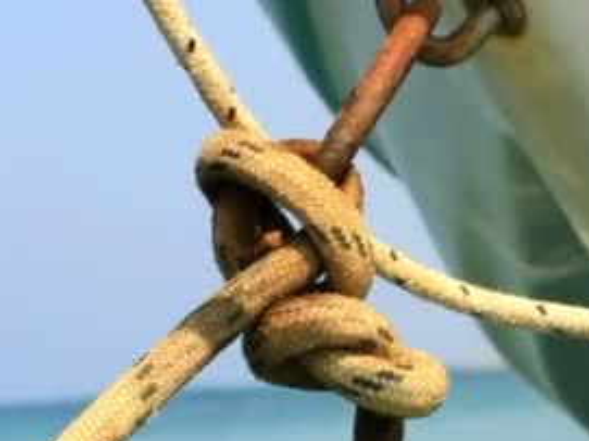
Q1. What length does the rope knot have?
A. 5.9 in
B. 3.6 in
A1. B. 3.6 in

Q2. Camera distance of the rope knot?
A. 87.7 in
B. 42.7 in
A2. B. 42.7 in

